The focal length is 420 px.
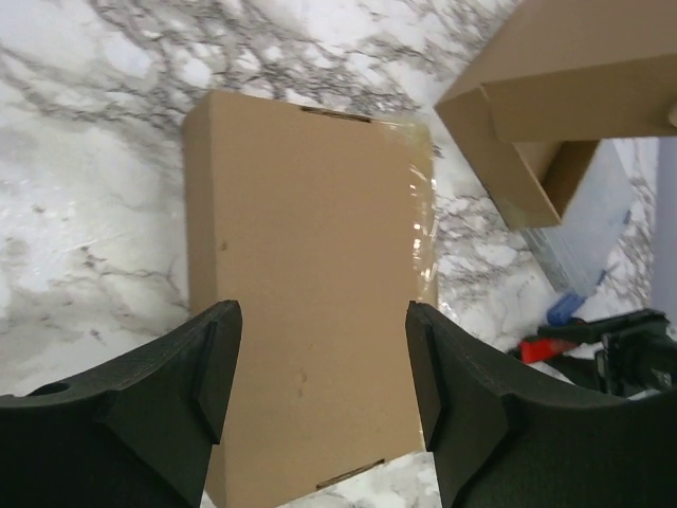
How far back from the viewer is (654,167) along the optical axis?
75.2 cm

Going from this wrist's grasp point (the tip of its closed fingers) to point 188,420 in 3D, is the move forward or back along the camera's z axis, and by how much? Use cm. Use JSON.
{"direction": "back", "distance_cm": 5.0}

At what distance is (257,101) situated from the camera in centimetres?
25.9

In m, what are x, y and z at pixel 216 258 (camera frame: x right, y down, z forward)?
(-0.074, 0.000, 0.244)

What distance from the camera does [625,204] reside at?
0.590 meters

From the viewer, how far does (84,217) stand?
0.850 feet

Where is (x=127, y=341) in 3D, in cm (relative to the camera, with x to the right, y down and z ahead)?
(-14.2, 5.4, 27.2)

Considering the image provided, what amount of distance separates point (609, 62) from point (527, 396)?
34.4cm

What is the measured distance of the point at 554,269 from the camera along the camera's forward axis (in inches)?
20.71

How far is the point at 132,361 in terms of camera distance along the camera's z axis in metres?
0.089

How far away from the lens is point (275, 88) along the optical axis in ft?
1.094

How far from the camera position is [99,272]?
0.264 meters

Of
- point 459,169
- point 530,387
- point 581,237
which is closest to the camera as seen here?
point 530,387

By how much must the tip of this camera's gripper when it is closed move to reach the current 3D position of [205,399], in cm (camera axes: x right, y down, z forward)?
(-2.9, 1.8, -3.9)

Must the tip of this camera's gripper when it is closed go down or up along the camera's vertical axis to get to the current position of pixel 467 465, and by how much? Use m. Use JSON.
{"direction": "down", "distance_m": 0.022}

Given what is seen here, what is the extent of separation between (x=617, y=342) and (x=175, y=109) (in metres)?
0.483

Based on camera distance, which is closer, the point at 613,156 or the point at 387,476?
the point at 387,476

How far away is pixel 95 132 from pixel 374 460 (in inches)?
11.67

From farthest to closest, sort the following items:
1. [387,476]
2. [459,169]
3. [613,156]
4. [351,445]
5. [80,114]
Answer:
1. [613,156]
2. [459,169]
3. [387,476]
4. [351,445]
5. [80,114]

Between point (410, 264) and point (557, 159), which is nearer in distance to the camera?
point (410, 264)

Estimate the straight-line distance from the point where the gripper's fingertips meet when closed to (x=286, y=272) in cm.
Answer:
12.3

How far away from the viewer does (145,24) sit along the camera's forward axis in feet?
0.920

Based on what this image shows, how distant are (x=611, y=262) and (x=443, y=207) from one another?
38.9cm

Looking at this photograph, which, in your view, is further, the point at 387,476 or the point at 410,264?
the point at 387,476

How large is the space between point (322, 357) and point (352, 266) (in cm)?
6.7

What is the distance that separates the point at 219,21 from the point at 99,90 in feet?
0.343

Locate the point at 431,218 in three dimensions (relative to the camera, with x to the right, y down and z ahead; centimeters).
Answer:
(7.3, -3.3, 34.1)
